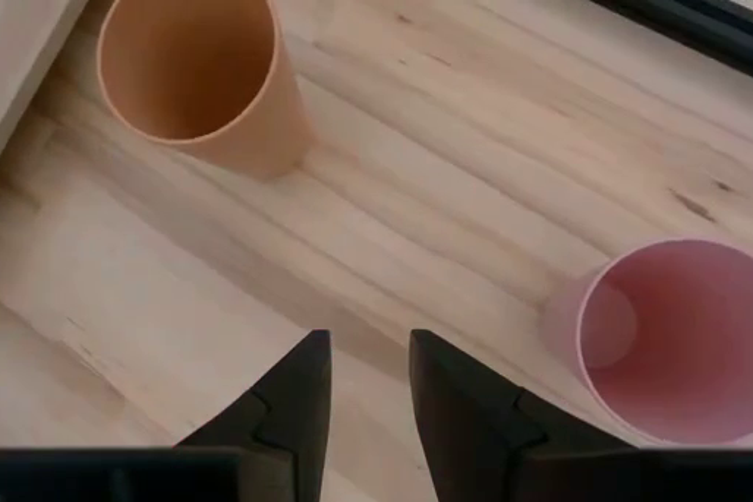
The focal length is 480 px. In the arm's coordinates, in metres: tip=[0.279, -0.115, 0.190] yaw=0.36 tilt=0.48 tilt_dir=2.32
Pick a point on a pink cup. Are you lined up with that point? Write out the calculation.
Pink cup: at (687, 337)
Spot straight below the gripper: (411, 321)
Gap right in the picture ≈ 0.139 m
Gap up in the picture ≈ -0.006 m
Picture right, in the arm's axes = (cos(yaw), sin(yaw)) = (cos(0.36), sin(0.36)) = (0.936, 0.352)
Picture up, in the arm's axes = (-sin(yaw), cos(yaw)) = (-0.352, 0.936)
Move = gap right × picture right + gap up × picture up = 0.139 × (0.936, 0.352) + (-0.006) × (-0.352, 0.936) = (0.132, 0.043) m
Target = tip + move = (0.279, -0.115) + (0.132, 0.043) = (0.411, -0.072) m
Length of the move = √(0.132² + 0.043²) = 0.139 m
Lined up (within 0.02 m)? 0.139 ≥ 0.02, so no
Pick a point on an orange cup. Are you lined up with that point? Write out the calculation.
Orange cup: at (192, 81)
Spot straight below the gripper: (411, 321)
Gap right in the picture ≈ -0.117 m
Gap up in the picture ≈ 0.135 m
Picture right, in the arm's axes = (cos(yaw), sin(yaw)) = (cos(0.36), sin(0.36)) = (0.936, 0.352)
Picture up, in the arm's axes = (-sin(yaw), cos(yaw)) = (-0.352, 0.936)
Move = gap right × picture right + gap up × picture up = -0.117 × (0.936, 0.352) + 0.135 × (-0.352, 0.936) = (-0.157, 0.085) m
Target = tip + move = (0.279, -0.115) + (-0.157, 0.085) = (0.122, -0.030) m
Length of the move = √((-0.157)² + 0.085²) = 0.179 m
Lined up (within 0.02 m)? 0.179 ≥ 0.02, so no
